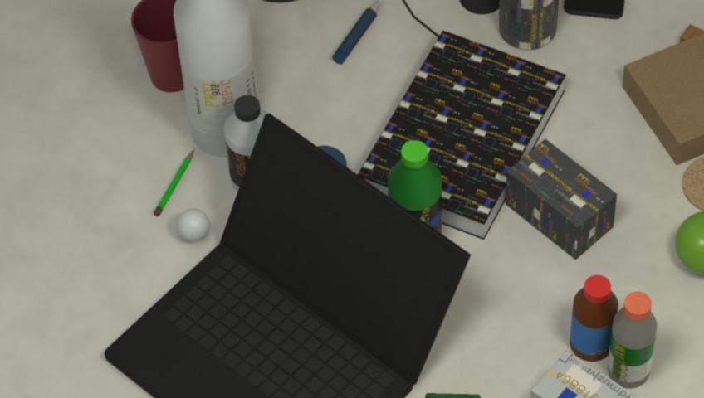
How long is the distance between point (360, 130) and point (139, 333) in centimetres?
39.3

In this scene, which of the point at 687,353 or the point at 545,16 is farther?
the point at 545,16

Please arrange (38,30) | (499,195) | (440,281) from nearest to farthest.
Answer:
(440,281)
(499,195)
(38,30)

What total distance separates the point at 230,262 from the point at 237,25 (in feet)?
0.945

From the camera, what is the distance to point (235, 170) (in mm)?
2781

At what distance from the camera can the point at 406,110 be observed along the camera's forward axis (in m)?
2.841

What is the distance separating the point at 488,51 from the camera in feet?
9.478

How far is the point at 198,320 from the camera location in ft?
8.870

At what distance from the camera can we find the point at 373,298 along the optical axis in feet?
8.684

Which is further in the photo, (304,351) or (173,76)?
(173,76)

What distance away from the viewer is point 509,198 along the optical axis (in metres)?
2.780

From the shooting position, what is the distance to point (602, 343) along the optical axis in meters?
2.640

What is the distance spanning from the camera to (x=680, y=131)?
9.174 ft

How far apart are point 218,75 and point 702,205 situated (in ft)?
1.975

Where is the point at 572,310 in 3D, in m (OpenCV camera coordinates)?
(0.250, 0.127, 2.628)

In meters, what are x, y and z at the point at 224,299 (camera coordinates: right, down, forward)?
(-0.150, 0.118, 2.717)

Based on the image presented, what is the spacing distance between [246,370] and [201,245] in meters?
0.191
